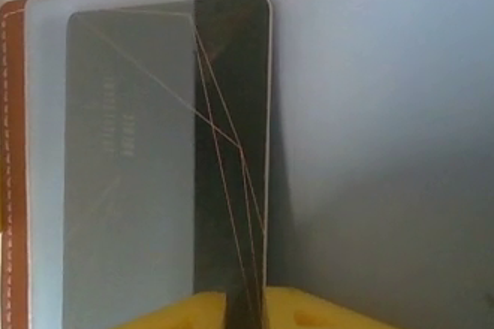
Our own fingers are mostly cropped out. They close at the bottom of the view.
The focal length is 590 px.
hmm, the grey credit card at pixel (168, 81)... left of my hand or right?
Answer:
Left
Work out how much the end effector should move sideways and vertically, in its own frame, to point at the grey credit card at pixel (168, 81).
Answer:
Left 0.6 in, up 1.1 in
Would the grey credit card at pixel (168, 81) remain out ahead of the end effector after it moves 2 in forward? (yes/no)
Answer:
No
